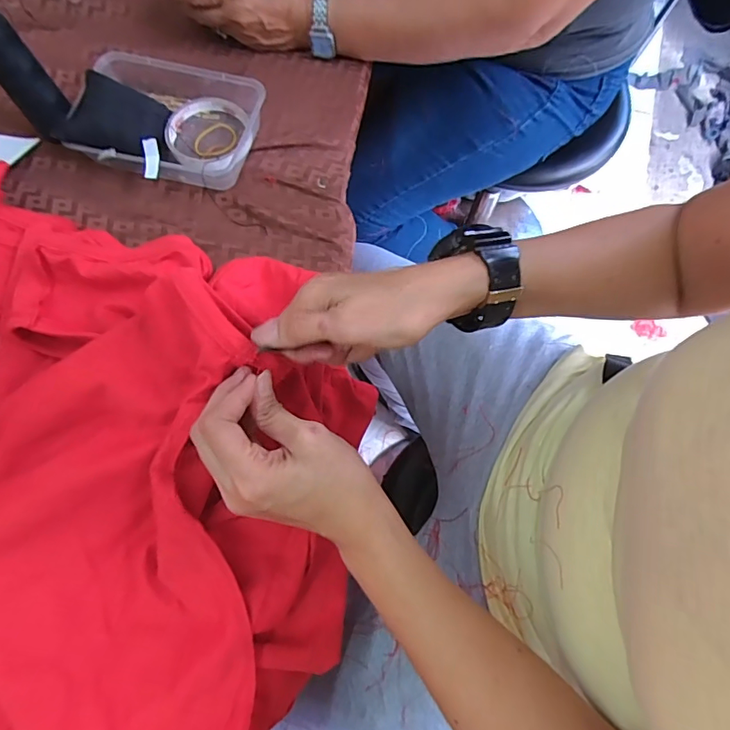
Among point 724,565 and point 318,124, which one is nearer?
point 724,565

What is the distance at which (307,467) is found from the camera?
276 millimetres

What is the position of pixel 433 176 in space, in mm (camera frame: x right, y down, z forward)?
(97, -264, 655)

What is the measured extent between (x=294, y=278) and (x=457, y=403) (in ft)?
0.788

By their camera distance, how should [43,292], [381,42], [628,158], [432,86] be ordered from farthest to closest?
[628,158] → [432,86] → [381,42] → [43,292]

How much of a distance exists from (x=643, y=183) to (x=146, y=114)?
49.48 inches

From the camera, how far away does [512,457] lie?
426mm

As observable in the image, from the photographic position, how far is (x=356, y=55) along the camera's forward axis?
514 mm

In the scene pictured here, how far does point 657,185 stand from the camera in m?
1.232

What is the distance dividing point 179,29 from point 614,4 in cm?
48.9

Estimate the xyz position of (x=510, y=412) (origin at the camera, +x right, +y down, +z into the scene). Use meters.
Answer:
(0.150, 0.049, 0.482)

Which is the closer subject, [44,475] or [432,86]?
[44,475]

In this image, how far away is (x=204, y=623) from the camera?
0.317 m

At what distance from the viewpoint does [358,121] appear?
50.1 cm

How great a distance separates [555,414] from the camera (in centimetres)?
42.8

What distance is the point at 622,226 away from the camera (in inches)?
13.11

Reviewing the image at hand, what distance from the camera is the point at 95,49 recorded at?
20.07 inches

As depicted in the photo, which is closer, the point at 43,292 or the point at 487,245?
the point at 487,245

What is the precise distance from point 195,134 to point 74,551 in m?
0.409

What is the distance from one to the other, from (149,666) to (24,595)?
0.094 meters

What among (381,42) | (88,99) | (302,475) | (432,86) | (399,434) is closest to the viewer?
(302,475)

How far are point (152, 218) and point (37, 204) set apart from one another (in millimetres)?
116

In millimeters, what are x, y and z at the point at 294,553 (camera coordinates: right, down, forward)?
(-54, 145, 357)
